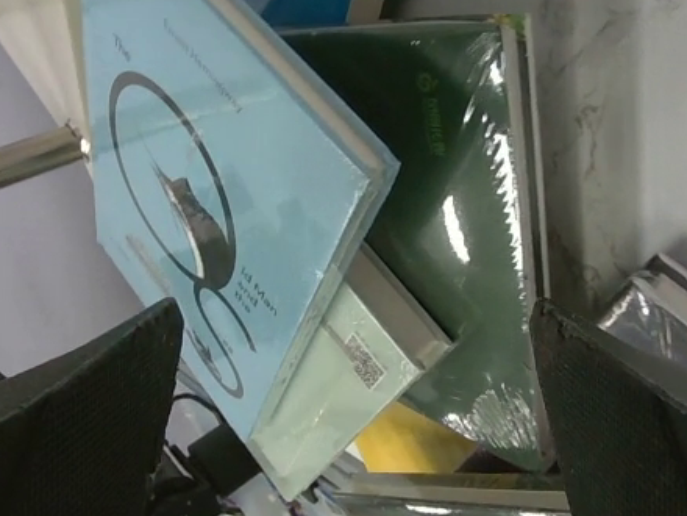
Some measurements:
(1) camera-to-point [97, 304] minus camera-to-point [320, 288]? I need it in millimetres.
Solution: 642
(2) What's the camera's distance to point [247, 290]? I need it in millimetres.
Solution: 227
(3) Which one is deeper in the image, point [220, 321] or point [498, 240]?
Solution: point [220, 321]
